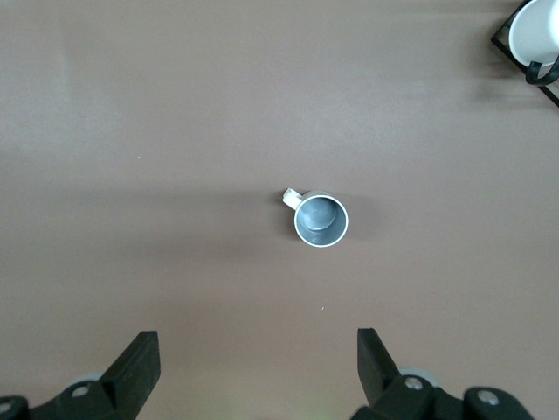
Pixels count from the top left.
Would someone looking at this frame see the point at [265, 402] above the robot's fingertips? no
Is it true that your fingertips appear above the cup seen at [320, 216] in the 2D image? no
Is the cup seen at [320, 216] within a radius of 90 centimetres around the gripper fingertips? yes
